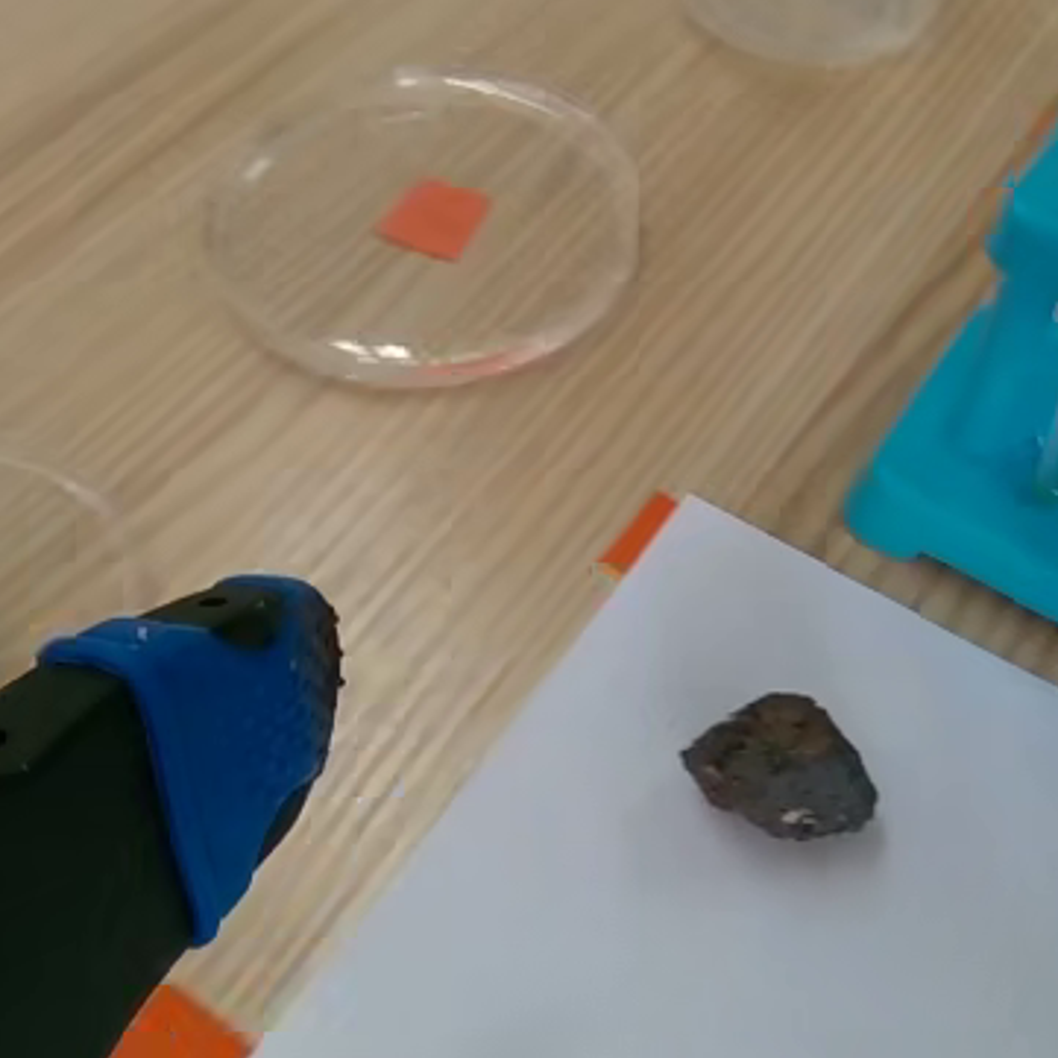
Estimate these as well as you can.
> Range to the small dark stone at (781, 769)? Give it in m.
0.165m
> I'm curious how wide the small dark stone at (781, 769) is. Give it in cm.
2.1cm
